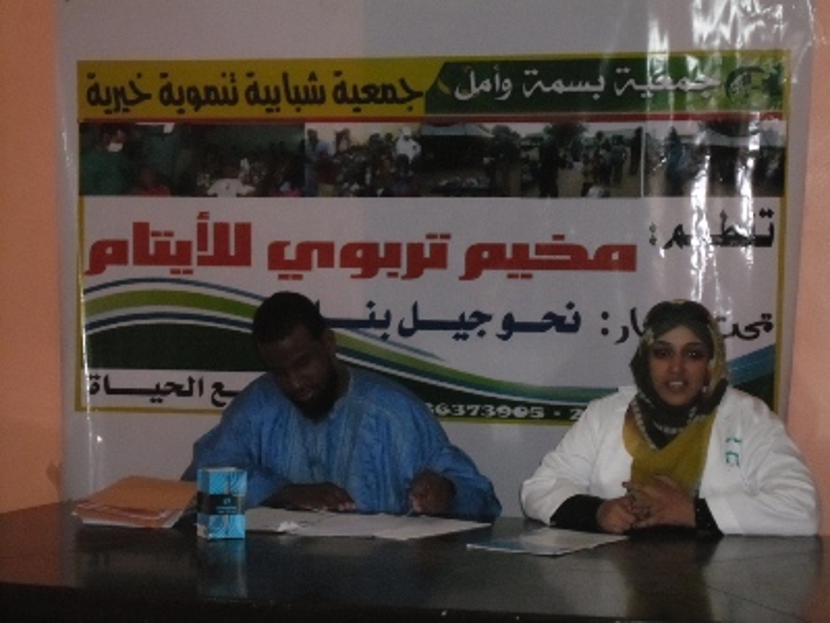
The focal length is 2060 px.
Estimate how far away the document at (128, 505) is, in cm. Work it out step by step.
Opposite edges: (79, 501), (187, 509)
Real size ≈ 24.7 cm
Apparent size = √((187 - 79)² + (509 - 501)²) = 108 px
Depth = focal length · real size / apparent size = 2060 · 24.7 / 108 = 471.1 cm
